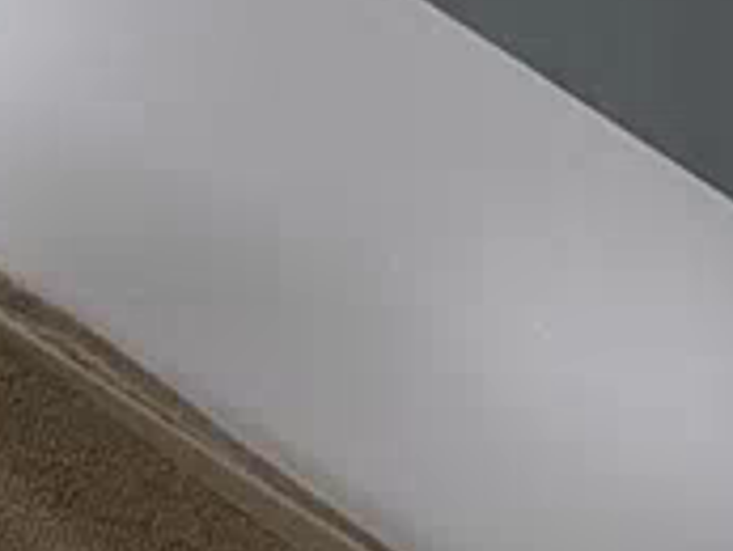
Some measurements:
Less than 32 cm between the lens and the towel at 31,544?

yes

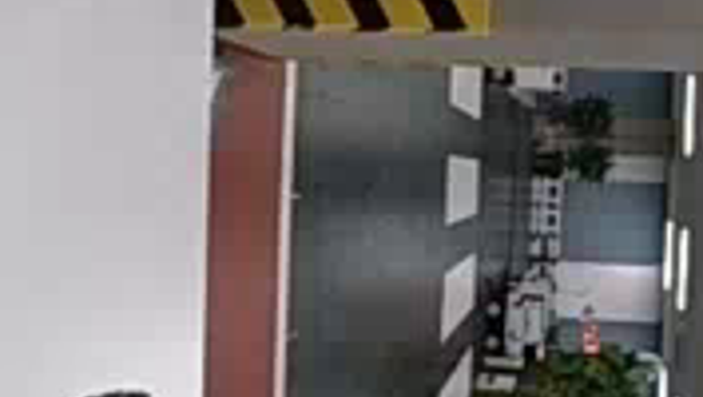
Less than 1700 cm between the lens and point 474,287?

yes

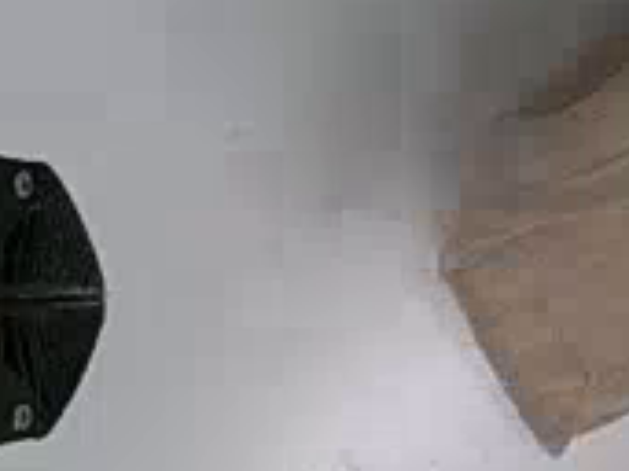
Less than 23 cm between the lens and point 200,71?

no

